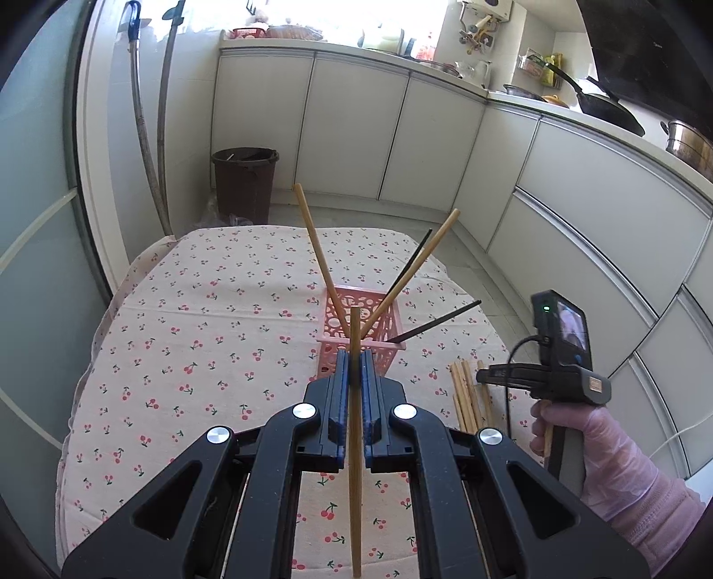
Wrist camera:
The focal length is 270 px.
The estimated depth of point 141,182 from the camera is 49.2 cm.
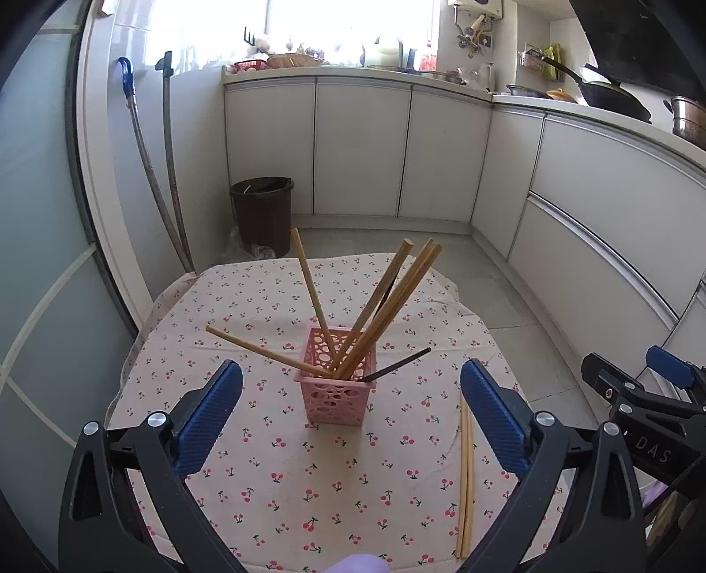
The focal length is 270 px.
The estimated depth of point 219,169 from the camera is 97.0 cm.
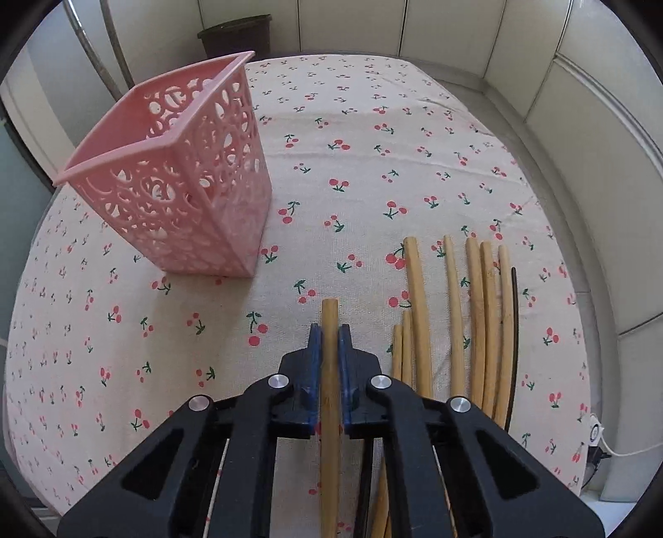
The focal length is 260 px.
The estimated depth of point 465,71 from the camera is 75.5 cm.
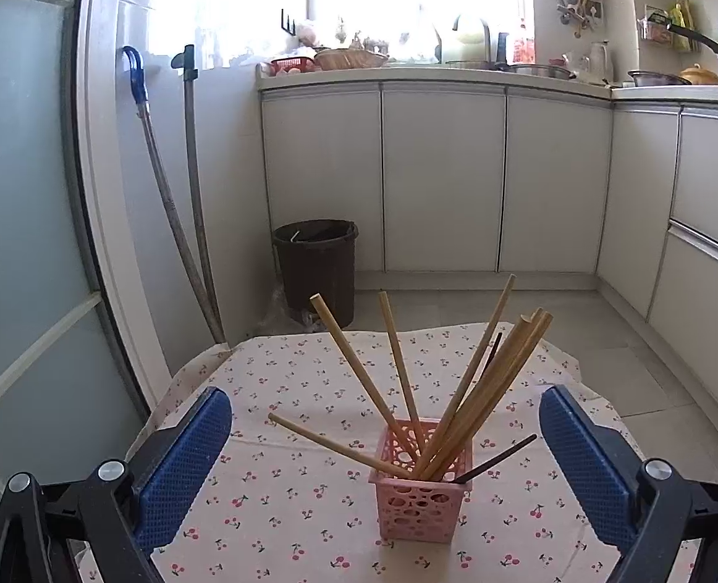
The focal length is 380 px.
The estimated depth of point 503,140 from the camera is 109.3 cm.
